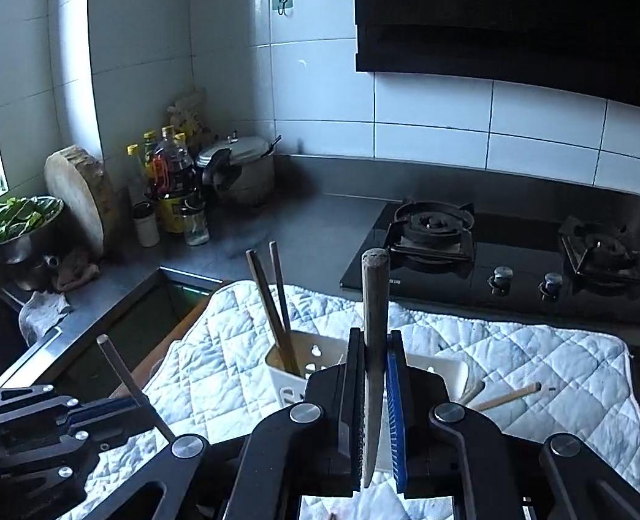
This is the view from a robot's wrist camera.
Between the spot at pixel (407, 173) and the spot at pixel (143, 460), the object deeper in the scene is the spot at pixel (407, 173).
Relative to the camera, the spot at pixel (252, 355) sits at a depth of 22.2 inches.
Between the spot at pixel (290, 222) and the spot at pixel (575, 360), the lens is nearest to the spot at pixel (575, 360).
The estimated depth of the spot at pixel (115, 444) from the camera is 6.5 inches.
